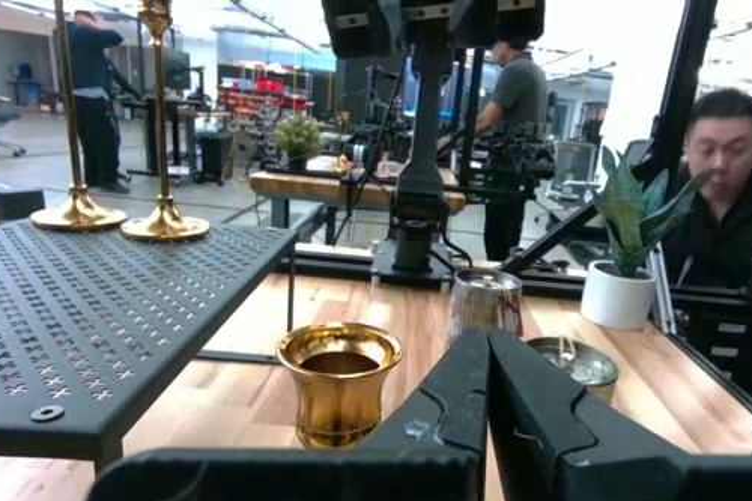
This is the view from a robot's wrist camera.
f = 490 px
Prompt: Answer right or left: which side of the wide brass cup at 339,358 is the gripper on in the image? Format: JSON
Response: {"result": "right"}

Prompt: Looking at this image, would you say the brass holder at 78,215 sits within 200 millimeters of the gripper's fingertips in a direct line? Format: JSON
Response: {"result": false}

Prompt: in the photo, does the wide brass cup at 339,358 have to go down or up to get to the brass holder at 78,215? Format: JSON
Response: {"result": "up"}

